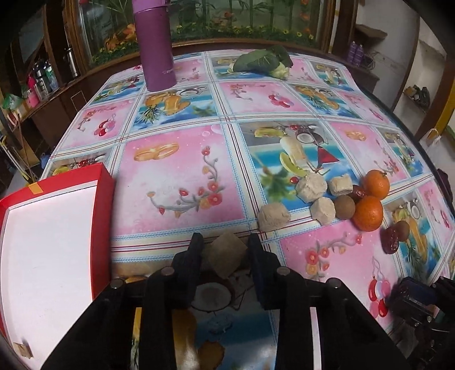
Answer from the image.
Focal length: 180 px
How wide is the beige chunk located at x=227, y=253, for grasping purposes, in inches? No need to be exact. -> Around 1 inch
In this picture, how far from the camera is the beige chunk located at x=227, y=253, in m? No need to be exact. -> Around 0.10 metres
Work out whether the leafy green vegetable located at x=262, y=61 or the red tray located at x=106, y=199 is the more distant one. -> The leafy green vegetable
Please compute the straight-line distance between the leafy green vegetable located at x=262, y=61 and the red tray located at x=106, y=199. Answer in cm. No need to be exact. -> Around 39 centimetres
